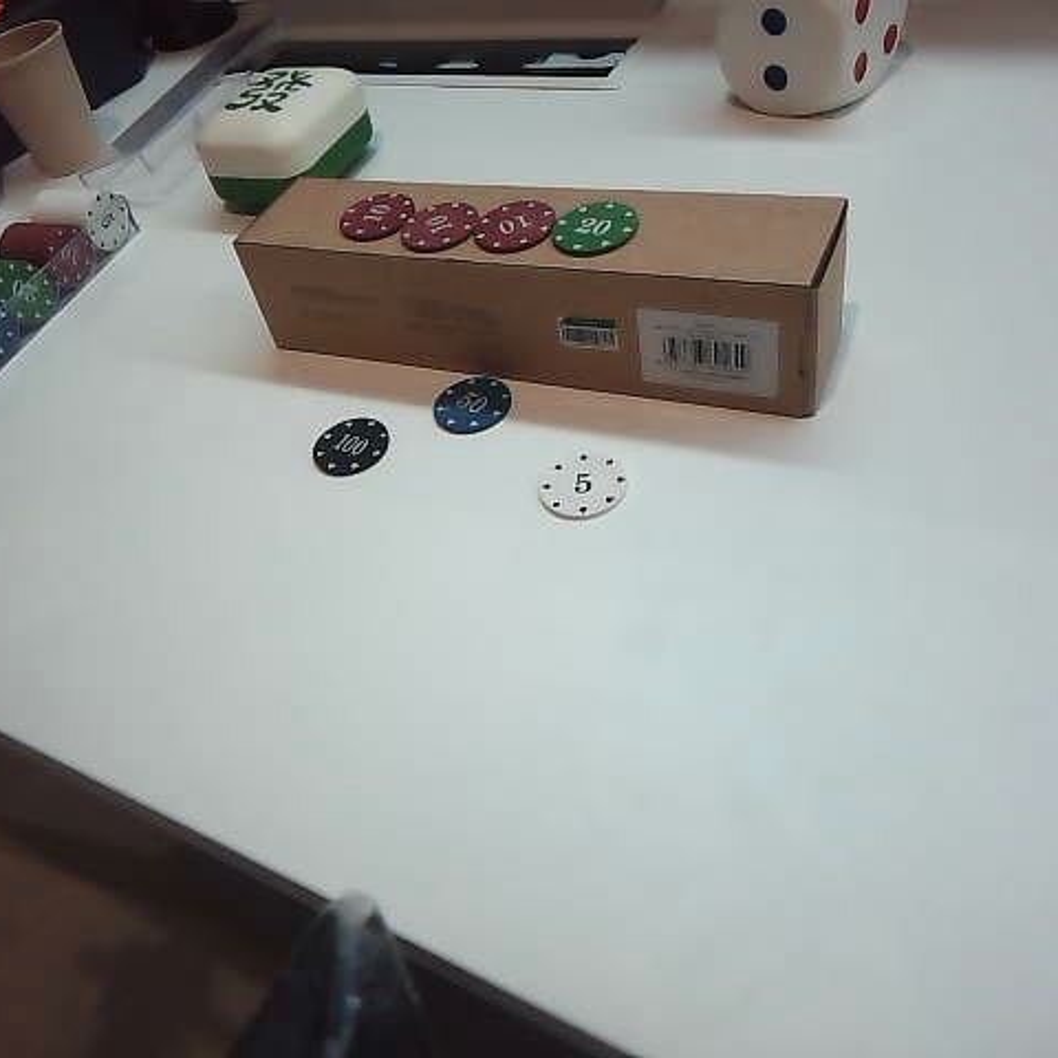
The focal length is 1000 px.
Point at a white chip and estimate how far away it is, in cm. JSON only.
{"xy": [587, 483], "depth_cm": 43.6}
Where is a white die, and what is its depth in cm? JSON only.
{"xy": [796, 56], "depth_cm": 57.0}
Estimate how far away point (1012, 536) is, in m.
0.369
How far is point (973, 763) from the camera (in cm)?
31.7
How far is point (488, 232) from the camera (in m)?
0.463
